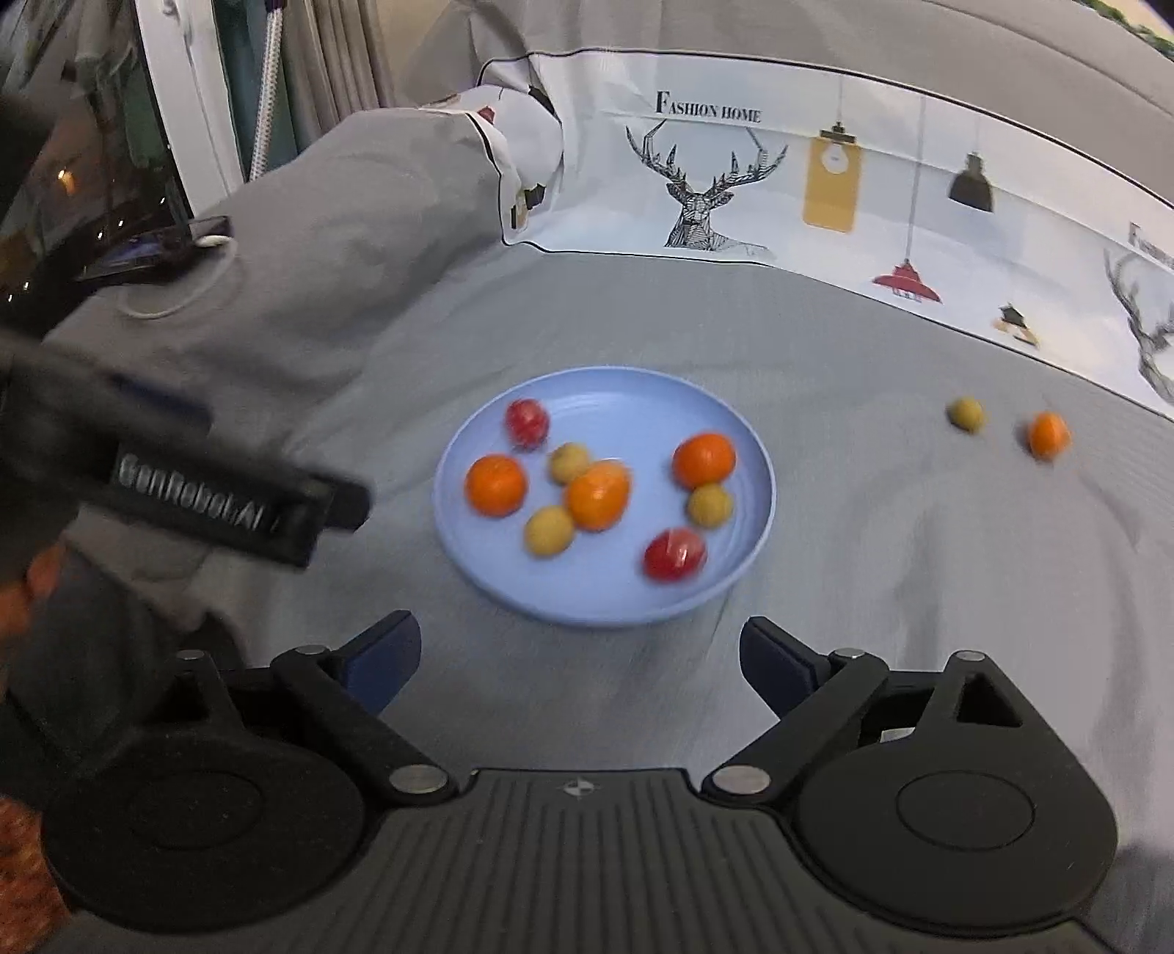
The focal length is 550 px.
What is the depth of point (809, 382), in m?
0.404
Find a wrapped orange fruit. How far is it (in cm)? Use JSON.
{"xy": [597, 495], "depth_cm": 29.9}
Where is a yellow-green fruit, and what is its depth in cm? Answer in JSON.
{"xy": [965, 414], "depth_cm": 35.4}
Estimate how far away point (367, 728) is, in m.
0.067
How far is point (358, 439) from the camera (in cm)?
38.0
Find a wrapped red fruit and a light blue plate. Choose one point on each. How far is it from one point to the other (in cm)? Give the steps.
Wrapped red fruit: at (527, 423), depth ~ 35.0 cm
Light blue plate: at (587, 602), depth ~ 28.7 cm
Offset across the image ~ 10.9 cm
Depth offset = 35.0 - 28.7 = 6.3 cm
Total distance = sqrt(offset across the image**2 + depth offset**2) = sqrt(10.9**2 + 6.3**2) = 12.6 cm
